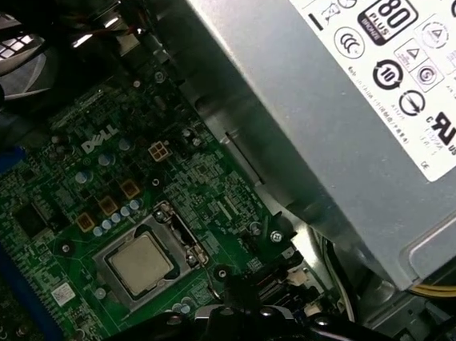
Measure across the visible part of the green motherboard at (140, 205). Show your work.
Actual span ≈ 15.8 cm
Endpoints: (31, 284), (221, 147)
Span in the image = sqrt((221 - 31)^2 + (284 - 147)^2) = 234 px
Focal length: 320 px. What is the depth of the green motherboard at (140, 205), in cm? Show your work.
Distance from the camera = focal length * actual span / span in the image = 320 * 15.8 / 234 = 21.6 cm
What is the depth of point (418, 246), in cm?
7.0
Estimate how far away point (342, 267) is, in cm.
21.1
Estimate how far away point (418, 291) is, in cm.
15.8
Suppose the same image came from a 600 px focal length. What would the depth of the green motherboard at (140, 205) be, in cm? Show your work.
Distance from the camera = focal length * actual span / span in the image = 600 * 15.8 / 234 = 40.5 cm
